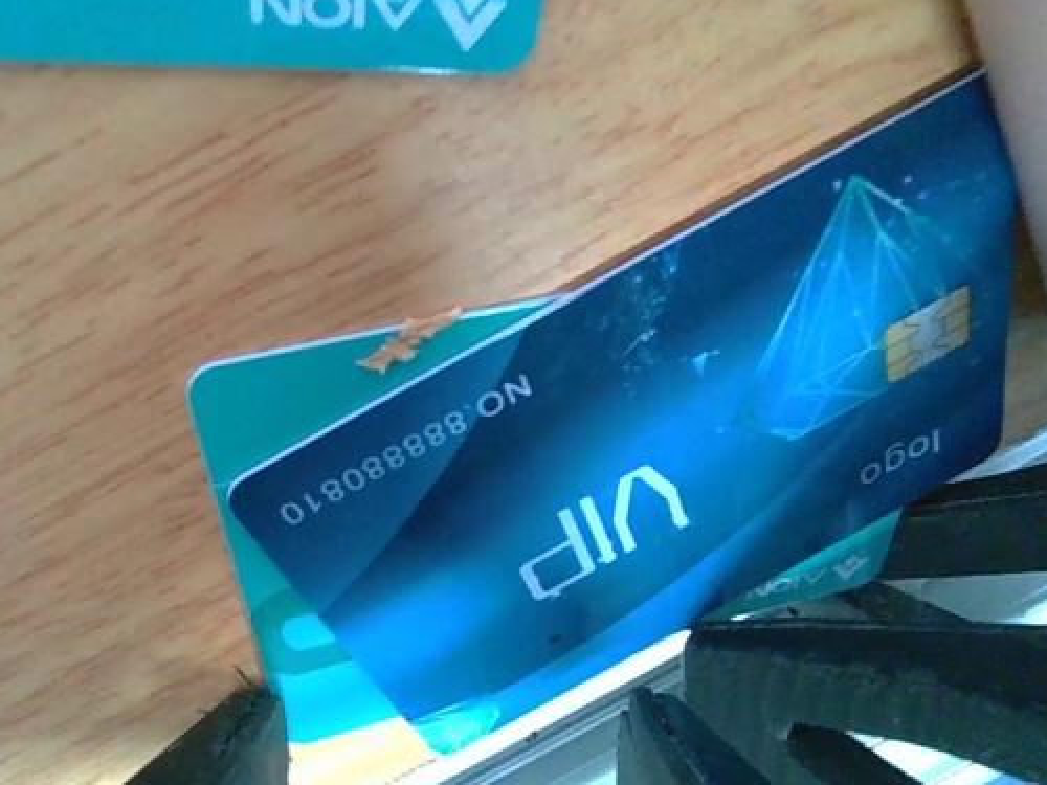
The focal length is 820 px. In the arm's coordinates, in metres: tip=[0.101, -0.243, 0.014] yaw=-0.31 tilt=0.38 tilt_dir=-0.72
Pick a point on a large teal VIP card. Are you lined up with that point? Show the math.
Large teal VIP card: at (315, 9)
Where the gripper would land: (434, 695)
Gap right in the image ~ -0.007 m
Gap up in the image ~ 0.074 m
Image right, in the arm's axes = (cos(yaw), sin(yaw)) = (cos(-0.31), sin(-0.31)) = (0.952, -0.305)
Image up, in the arm's axes = (-sin(yaw), cos(yaw)) = (0.305, 0.952)
Move = gap right * image right + gap up * image up = -0.007 * (0.952, -0.305) + 0.074 * (0.305, 0.952) = (0.016, 0.073) m
Target = tip + move = (0.101, -0.243) + (0.016, 0.073) = (0.117, -0.170) m
Distance to move = sqrt(0.016**2 + 0.073**2) = 0.075 m
Lined up (within 0.02 m)? 0.075 >= 0.02, so no
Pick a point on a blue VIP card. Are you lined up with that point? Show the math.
Blue VIP card: at (574, 490)
Where the gripper would land: (434, 695)
Gap right in the image ~ 0.017 m
Gap up in the image ~ 0.026 m
Image right, in the arm's axes = (cos(yaw), sin(yaw)) = (cos(-0.31), sin(-0.31)) = (0.952, -0.305)
Image up, in the arm's axes = (-sin(yaw), cos(yaw)) = (0.305, 0.952)
Move = gap right * image right + gap up * image up = 0.017 * (0.952, -0.305) + 0.026 * (0.305, 0.952) = (0.024, 0.020) m
Target = tip + move = (0.101, -0.243) + (0.024, 0.020) = (0.125, -0.223) m
Distance to move = sqrt(0.024**2 + 0.020**2) = 0.031 m
Lined up (within 0.02 m)? 0.031 >= 0.02, so no
